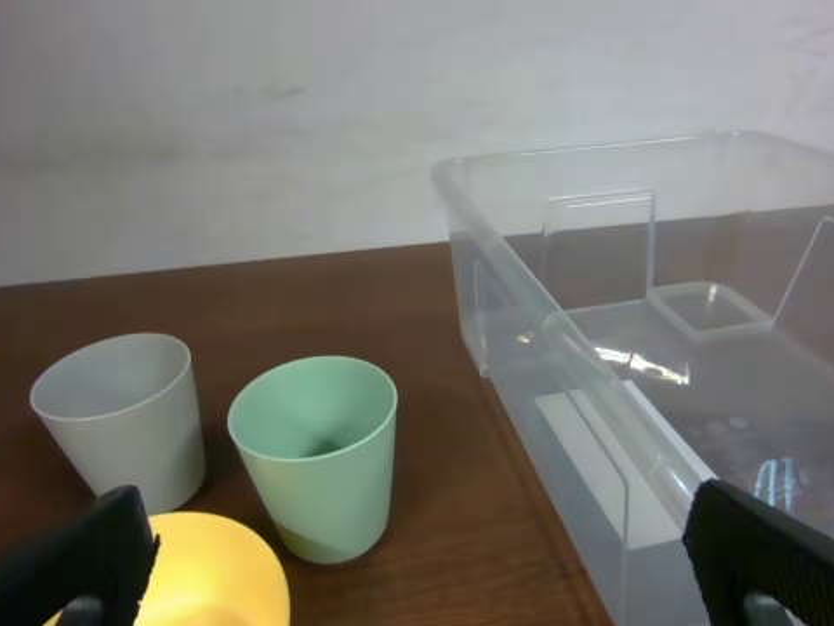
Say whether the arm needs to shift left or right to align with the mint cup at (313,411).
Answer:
Left
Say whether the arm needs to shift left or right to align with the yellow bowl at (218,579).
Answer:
Left
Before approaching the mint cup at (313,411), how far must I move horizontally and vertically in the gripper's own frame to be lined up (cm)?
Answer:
Left: 6.1 centimetres, down: 11.0 centimetres
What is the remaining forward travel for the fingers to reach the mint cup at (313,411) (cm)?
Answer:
Roughly 18.2 centimetres
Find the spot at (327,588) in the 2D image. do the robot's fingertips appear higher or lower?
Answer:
Higher
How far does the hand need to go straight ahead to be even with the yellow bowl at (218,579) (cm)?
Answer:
Roughly 10.8 centimetres
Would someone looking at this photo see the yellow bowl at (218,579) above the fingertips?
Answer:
No
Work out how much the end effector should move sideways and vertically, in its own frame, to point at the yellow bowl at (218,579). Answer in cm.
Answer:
Left: 9.5 centimetres, down: 15.1 centimetres
